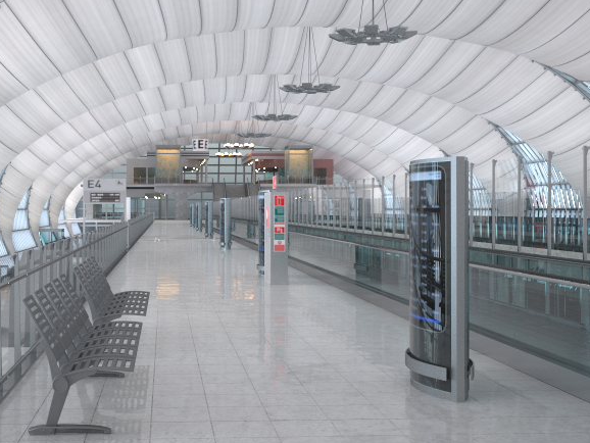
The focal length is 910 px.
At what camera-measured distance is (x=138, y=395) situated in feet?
23.4

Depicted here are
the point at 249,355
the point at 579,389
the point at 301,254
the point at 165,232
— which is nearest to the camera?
the point at 579,389

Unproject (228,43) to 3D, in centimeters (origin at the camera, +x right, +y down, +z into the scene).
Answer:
(-465, -1237, 6243)

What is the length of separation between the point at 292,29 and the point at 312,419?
57.2m

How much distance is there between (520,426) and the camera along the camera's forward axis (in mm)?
6342

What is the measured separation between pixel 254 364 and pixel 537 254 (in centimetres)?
455

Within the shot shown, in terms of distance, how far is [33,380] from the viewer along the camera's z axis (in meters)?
7.68

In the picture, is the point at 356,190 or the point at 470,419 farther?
the point at 356,190

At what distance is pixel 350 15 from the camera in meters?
49.4

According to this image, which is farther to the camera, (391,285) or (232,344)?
(391,285)

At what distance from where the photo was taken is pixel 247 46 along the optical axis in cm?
6317

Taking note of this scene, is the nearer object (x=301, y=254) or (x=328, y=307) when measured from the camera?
(x=328, y=307)

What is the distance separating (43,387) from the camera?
24.2 ft

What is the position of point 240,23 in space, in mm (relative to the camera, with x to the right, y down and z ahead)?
(-3006, -10849, 49422)

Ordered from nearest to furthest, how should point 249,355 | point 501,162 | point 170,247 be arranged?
1. point 249,355
2. point 501,162
3. point 170,247

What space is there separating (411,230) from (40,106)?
58.3 metres

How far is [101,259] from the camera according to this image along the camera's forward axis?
19.5 metres

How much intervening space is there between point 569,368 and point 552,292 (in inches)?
30.4

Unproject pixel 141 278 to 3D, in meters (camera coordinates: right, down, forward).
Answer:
(-3.29, 1.21, 19.18)

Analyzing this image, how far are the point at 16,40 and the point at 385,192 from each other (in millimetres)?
28995

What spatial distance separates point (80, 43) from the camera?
45643 millimetres

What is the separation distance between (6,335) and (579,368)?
4781mm

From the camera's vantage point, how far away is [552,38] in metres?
49.8
